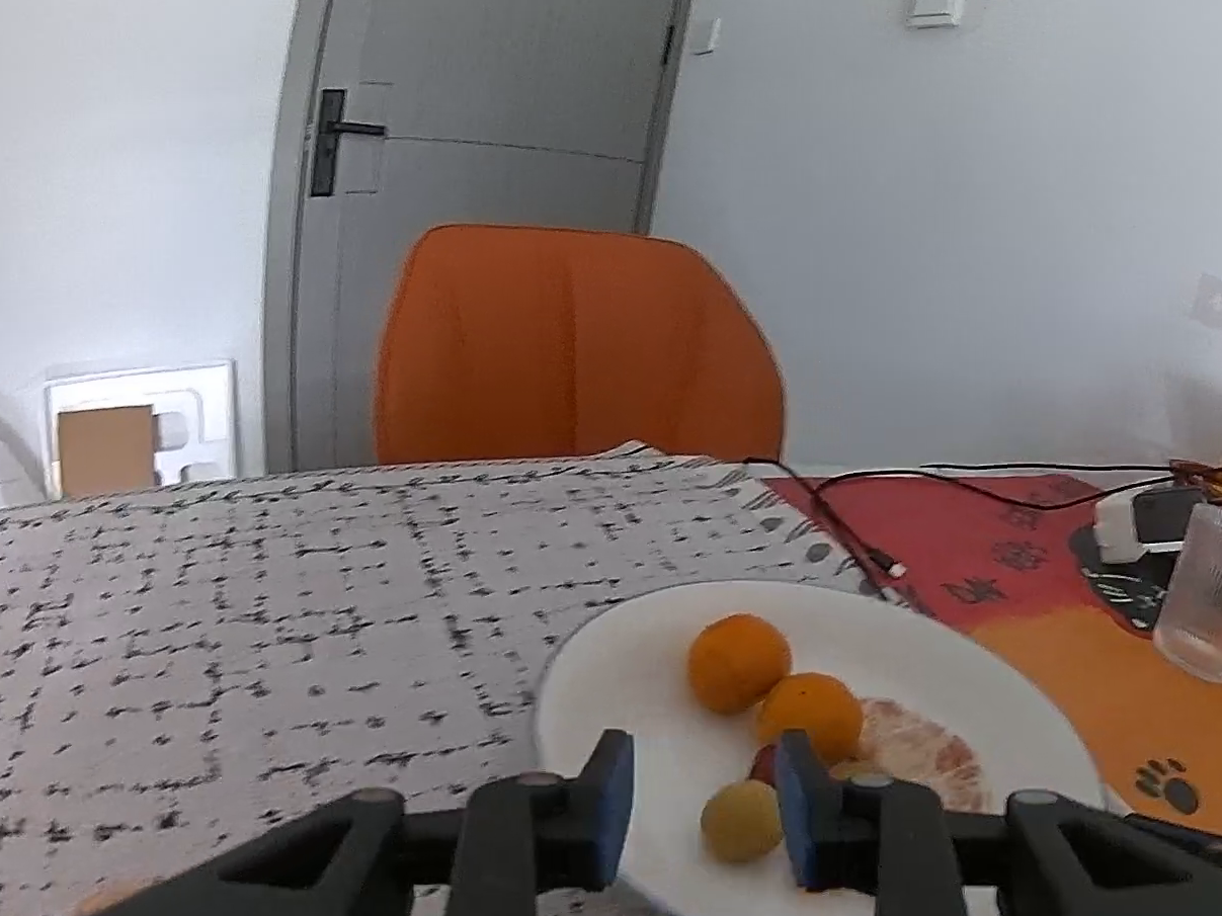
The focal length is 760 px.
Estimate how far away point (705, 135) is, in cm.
142.4
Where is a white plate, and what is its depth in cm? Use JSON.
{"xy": [623, 671], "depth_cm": 27.9}
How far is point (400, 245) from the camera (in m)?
1.401
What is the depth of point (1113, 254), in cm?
73.1
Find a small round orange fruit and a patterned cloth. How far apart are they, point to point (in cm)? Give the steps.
Small round orange fruit: pixel (741, 658), depth ≈ 28.3 cm
Patterned cloth: pixel (139, 680), depth ≈ 24.0 cm
Offset in the image plane ≈ 24.5 cm
Depth offset = 28.3 - 24.0 = 4.3 cm
Distance = √(offset in the image plane² + depth offset²) = √(24.5² + 4.3²) = 24.9 cm
